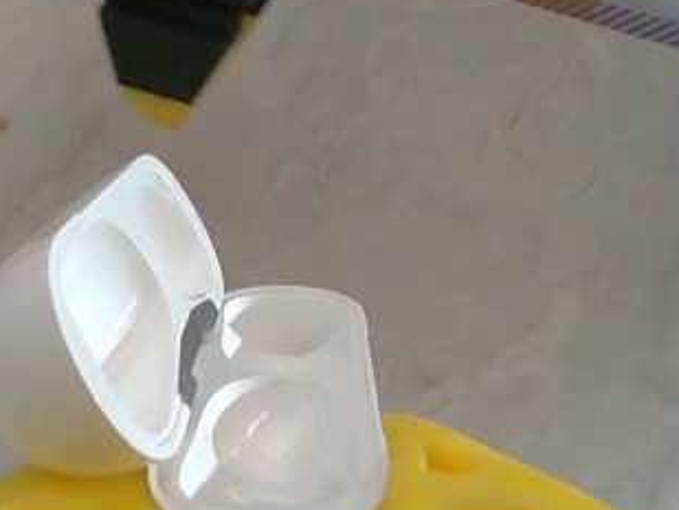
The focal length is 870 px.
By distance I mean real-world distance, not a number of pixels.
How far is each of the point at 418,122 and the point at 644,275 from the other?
16.4cm

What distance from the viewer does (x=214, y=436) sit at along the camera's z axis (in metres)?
0.082

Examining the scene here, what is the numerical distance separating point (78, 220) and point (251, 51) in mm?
528

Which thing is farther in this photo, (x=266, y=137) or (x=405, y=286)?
(x=266, y=137)

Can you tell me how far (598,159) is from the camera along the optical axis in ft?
1.761

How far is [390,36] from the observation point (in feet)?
2.064

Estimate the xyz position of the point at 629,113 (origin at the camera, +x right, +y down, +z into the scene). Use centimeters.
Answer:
(19.3, -9.6, 58.5)

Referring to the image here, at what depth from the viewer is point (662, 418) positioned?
0.389m

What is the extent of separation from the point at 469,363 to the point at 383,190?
125 mm

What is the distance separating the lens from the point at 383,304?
41.7cm

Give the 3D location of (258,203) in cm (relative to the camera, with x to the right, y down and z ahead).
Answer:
(-4.4, -2.8, 46.1)

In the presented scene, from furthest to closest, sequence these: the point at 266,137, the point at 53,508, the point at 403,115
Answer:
the point at 403,115
the point at 266,137
the point at 53,508

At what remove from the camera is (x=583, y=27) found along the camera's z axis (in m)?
0.678

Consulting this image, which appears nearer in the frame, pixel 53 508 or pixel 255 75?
pixel 53 508

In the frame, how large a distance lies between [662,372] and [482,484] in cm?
35.9

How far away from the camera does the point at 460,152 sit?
524 mm

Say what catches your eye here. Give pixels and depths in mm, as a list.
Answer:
- white charging case (260, 467): 79 mm

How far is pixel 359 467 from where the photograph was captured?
0.258 feet
